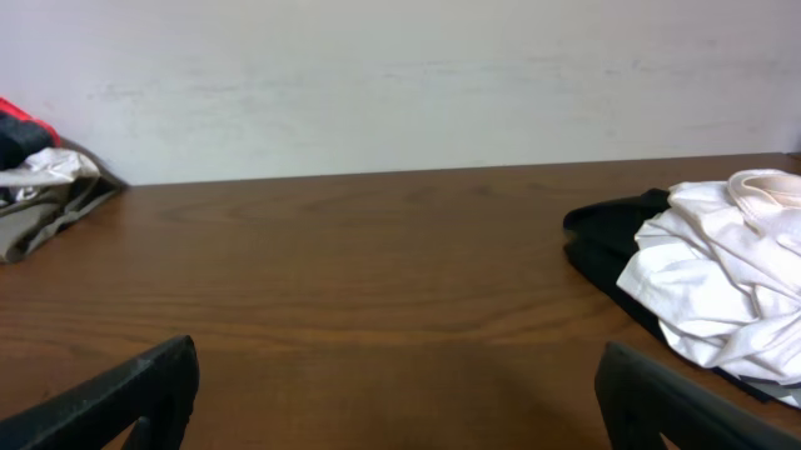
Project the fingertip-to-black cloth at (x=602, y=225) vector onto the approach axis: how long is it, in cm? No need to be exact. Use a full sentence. The forward offset of the black cloth at (x=602, y=225) from the gripper's fingertips along the gripper's pointing direction is 29cm.
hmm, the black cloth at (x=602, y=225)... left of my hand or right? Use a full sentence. Relative to my fingers, the black cloth at (x=602, y=225) is on my right.
